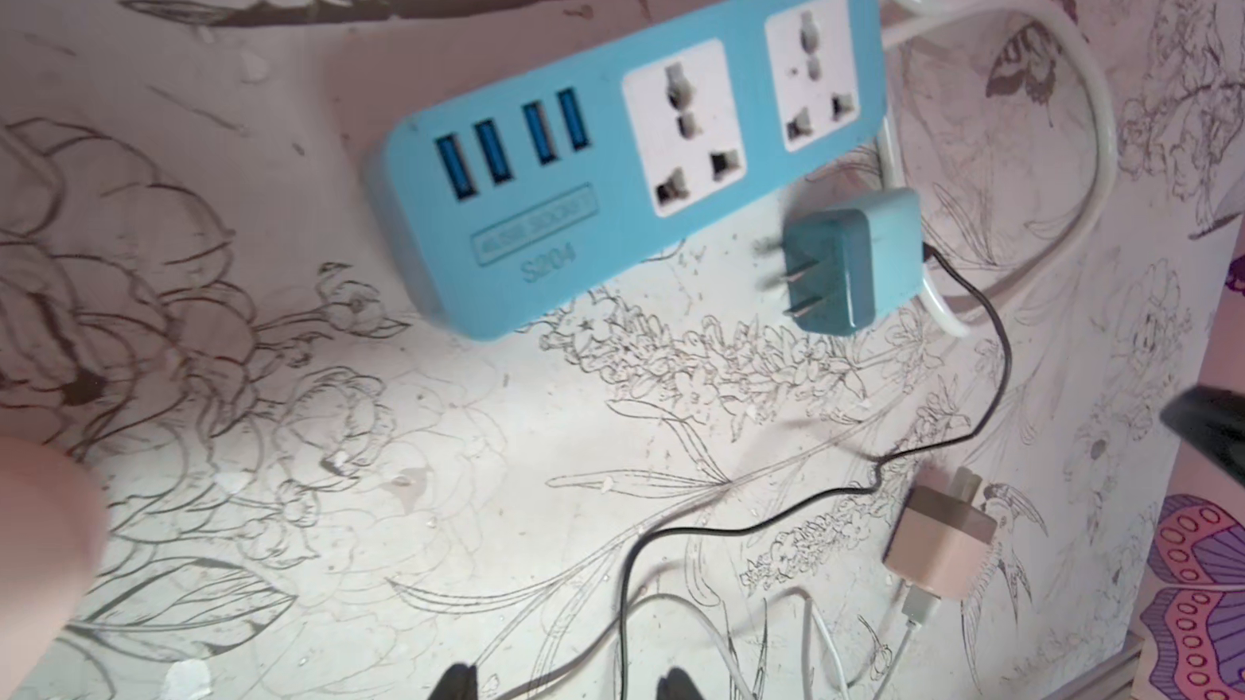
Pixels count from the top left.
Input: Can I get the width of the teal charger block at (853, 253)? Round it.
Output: 5cm
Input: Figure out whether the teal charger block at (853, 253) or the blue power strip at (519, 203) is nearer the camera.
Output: Should be the blue power strip.
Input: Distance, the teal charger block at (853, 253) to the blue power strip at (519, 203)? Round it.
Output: Close to 13cm.
